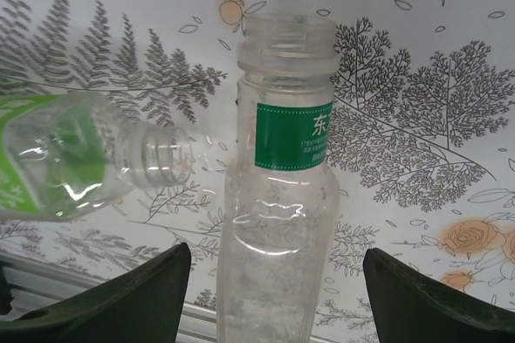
| the bottle @ column 73, row 154 side relative to gripper (left/right) | left |
| jaw tips to the label @ column 291, row 134 forward along the gripper's pointing direction (centimetres) | 3 |
| distance from camera to the bottle @ column 73, row 154 (centimetres) | 16 |
